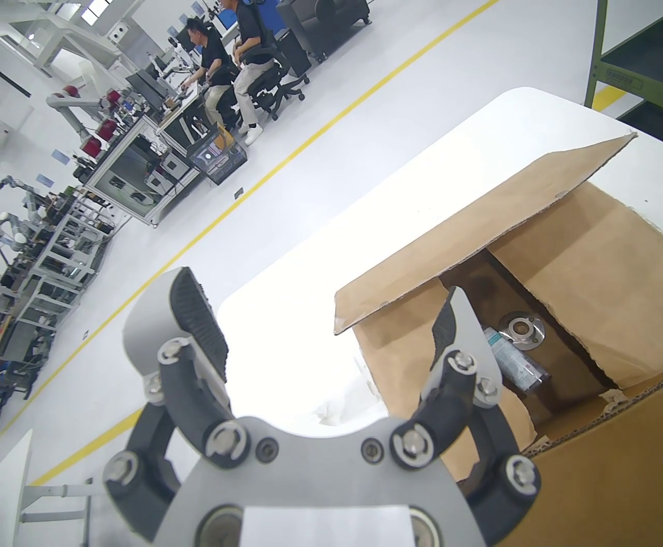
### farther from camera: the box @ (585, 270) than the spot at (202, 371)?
yes

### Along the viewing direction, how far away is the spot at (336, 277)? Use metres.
Estimated at 0.569 metres.

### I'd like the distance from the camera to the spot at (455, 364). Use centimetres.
The camera is 8.1 centimetres from the spot at (455, 364).

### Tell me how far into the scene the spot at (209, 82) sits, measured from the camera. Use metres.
I'd estimate 2.719 metres.

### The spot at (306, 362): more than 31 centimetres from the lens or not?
yes

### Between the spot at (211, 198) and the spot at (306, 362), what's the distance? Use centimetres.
My estimate is 263.3 centimetres.

